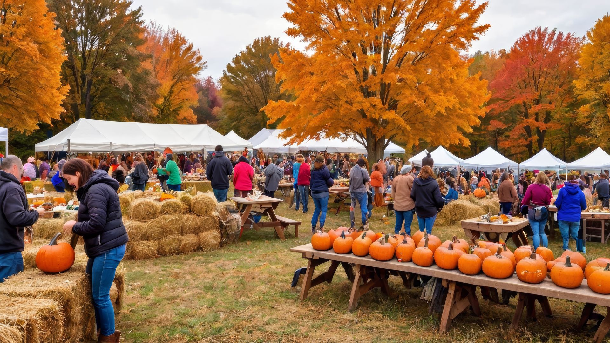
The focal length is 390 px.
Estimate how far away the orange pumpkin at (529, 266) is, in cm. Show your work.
Edge pixels: (532, 252), (532, 283)
True size ~ 28.8 cm
Apparent size = 283 - 252 = 31 px
Depth = focal length * true size / apparent size = 390 * 28.8 / 31 = 362.3 cm
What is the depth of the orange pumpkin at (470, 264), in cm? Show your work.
Edge pixels: (457, 263), (482, 263)
True size ~ 24.1 cm
Apparent size = 482 - 457 = 25 px
Depth = focal length * true size / apparent size = 390 * 24.1 / 25 = 376.0 cm
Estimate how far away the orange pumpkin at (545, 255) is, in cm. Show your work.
Edge pixels: (538, 247), (553, 260)
True size ~ 21.2 cm
Apparent size = sqrt((553 - 538)**2 + (260 - 247)**2) = 20 px
Depth = focal length * true size / apparent size = 390 * 21.2 / 20 = 413.4 cm
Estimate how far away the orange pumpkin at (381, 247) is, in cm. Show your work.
Edge pixels: (370, 255), (392, 245)
True size ~ 27.0 cm
Apparent size = sqrt((392 - 370)**2 + (255 - 245)**2) = 24 px
Depth = focal length * true size / apparent size = 390 * 27.0 / 24 = 438.8 cm
